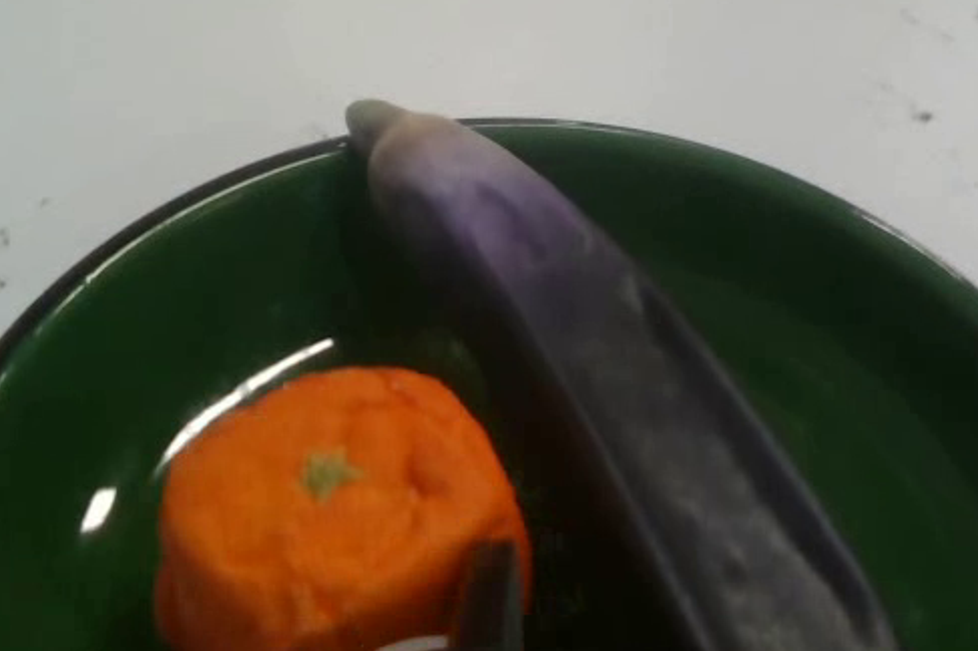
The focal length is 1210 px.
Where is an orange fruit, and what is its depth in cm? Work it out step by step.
Location: (338, 549)
Edge pixels: (155, 616), (498, 462)
Span in the image = √((498 − 155)² + (616 − 462)²) = 376 px
True span ≈ 6.1 cm
Distance from the camera = focal length × true span ÷ span in the image = 1210 × 6.1 ÷ 376 = 19.6 cm
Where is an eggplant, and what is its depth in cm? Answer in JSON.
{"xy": [617, 420], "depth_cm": 20.5}
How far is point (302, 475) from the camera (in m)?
0.192
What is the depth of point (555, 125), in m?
0.280
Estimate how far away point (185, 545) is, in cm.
18.6
